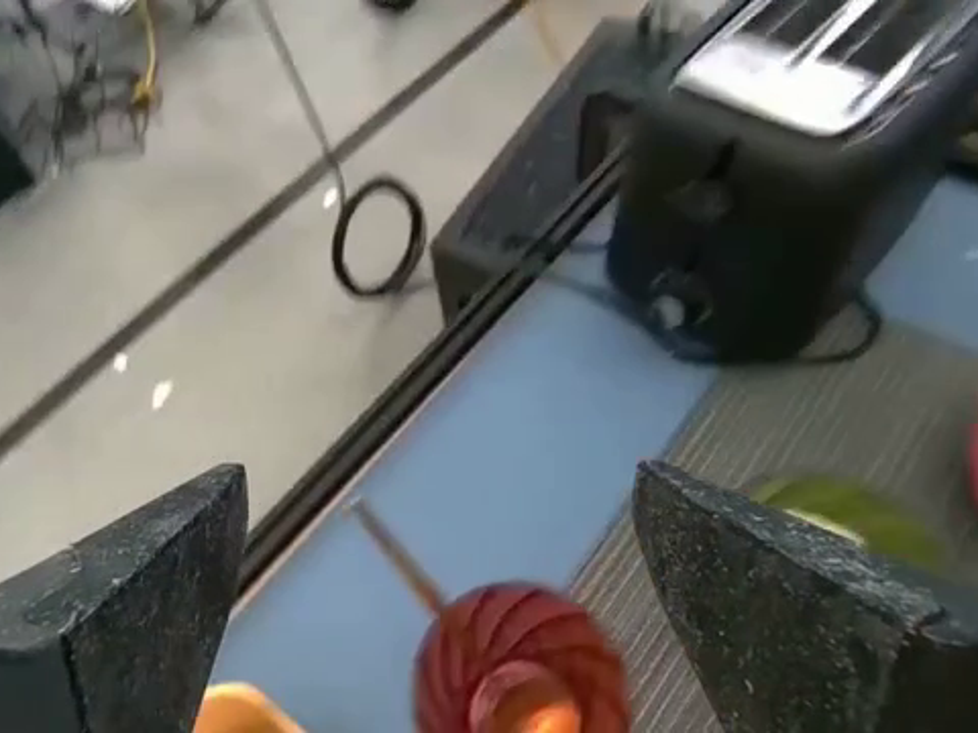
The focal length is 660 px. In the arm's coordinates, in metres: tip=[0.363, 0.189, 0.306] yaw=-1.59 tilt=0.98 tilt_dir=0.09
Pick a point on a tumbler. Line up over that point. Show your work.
Tumbler: at (524, 662)
Spot straight below the gripper: (501, 697)
Offset right in the image ≈ 0.011 m
Offset up in the image ≈ 0.013 m
Image right, in the arm's axes = (cos(yaw), sin(yaw)) = (cos(-1.59), sin(-1.59)) = (-0.019, -1.000)
Image up, in the arm's axes = (-sin(yaw), cos(yaw)) = (1.000, -0.019)
Move = offset right × image right + offset up × image up = 0.011 × (-0.019, -1.000) + 0.013 × (1.000, -0.019) = (0.013, -0.011) m
Target = tip + move = (0.363, 0.189) + (0.013, -0.011) = (0.376, 0.178) m
Length of the move = √(0.013² + (-0.011)²) = 0.017 m
Lined up already (within 0.02 m)? 0.017 < 0.02, so yes
